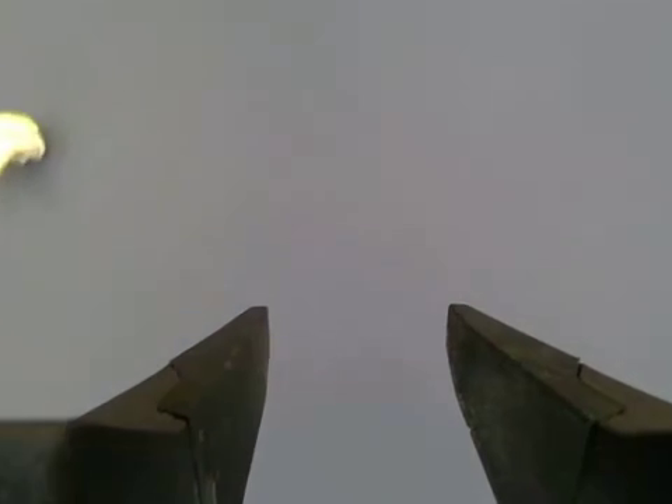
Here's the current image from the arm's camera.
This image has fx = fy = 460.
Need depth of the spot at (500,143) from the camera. 21 centimetres
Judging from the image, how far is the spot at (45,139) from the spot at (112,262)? 8 centimetres
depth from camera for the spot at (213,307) 19 centimetres
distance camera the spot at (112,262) 20 centimetres
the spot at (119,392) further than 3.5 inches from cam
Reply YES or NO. YES
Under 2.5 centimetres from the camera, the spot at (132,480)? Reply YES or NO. NO
